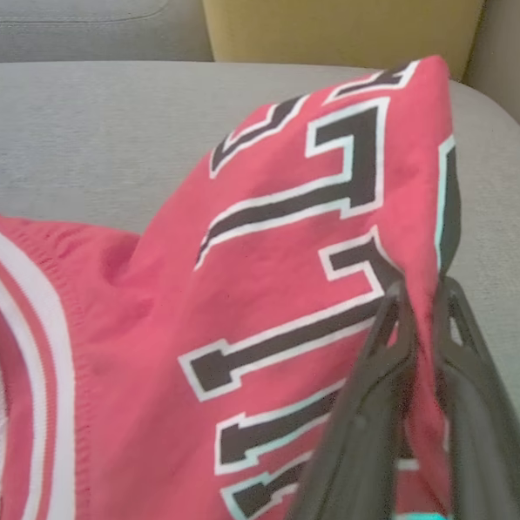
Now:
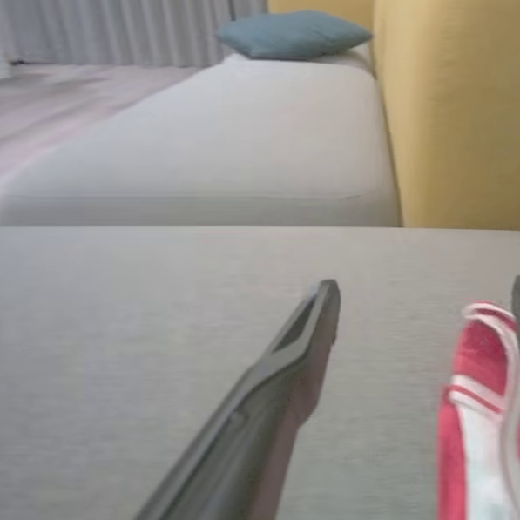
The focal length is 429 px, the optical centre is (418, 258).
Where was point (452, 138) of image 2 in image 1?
out of view
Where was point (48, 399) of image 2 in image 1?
out of view
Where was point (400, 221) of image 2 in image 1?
[210, 50]
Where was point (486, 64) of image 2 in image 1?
out of view
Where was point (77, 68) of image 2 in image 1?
out of view
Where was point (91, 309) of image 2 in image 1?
out of view
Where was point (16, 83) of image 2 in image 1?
out of view
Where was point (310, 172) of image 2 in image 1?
out of view
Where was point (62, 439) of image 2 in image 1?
out of view
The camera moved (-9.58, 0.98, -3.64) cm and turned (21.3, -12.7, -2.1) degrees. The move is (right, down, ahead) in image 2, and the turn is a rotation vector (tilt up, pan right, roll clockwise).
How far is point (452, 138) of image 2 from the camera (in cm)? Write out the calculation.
In image 1: out of view, so can't triangulate
Depth by eye ≈ 51.6 cm
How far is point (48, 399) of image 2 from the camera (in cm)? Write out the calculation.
In image 1: out of view, so can't triangulate
Depth by eye ≈ 22.6 cm
